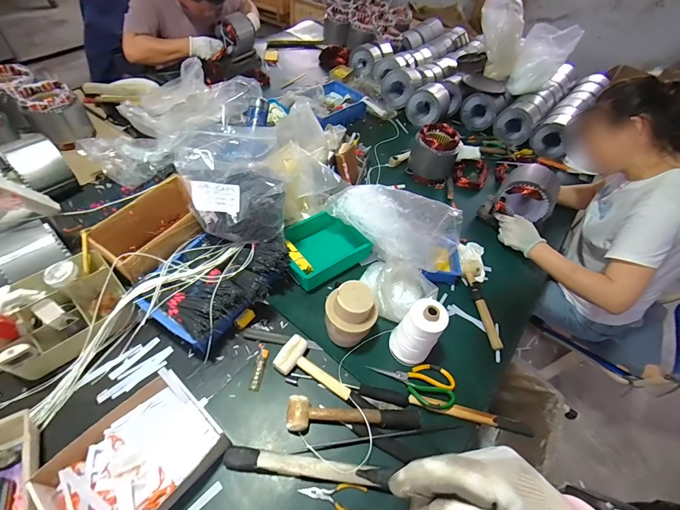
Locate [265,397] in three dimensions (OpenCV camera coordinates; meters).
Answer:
(-0.155, 0.295, 0.684)

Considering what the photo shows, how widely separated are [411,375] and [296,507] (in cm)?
33.0

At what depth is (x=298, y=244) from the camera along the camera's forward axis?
0.943 meters

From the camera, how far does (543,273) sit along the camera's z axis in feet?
3.206

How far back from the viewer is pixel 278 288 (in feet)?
2.814

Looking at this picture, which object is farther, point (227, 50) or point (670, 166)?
point (227, 50)

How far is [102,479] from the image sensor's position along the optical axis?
1.741ft

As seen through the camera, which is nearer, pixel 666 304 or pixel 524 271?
pixel 524 271

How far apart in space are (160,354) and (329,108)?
1129 mm

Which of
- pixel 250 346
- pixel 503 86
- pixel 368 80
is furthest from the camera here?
pixel 368 80

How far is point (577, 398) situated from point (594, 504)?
1.732m

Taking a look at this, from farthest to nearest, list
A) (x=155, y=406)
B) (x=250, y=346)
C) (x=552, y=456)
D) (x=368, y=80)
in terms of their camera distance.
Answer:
(x=368, y=80) > (x=552, y=456) > (x=250, y=346) > (x=155, y=406)

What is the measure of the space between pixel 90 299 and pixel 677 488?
7.587 ft

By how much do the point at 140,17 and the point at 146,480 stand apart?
174.3 cm

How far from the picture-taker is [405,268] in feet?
2.856

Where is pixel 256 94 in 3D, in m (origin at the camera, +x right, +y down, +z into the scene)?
(-0.304, -0.586, 1.200)

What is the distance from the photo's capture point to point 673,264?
0.905m

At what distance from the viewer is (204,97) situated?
3.719 feet

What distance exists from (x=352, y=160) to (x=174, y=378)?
0.777 m

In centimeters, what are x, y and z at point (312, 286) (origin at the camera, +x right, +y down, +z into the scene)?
(-7.2, 8.2, 84.6)

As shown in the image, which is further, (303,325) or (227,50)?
(227,50)

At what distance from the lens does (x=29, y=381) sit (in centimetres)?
65.7

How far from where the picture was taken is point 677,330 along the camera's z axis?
4.160 ft
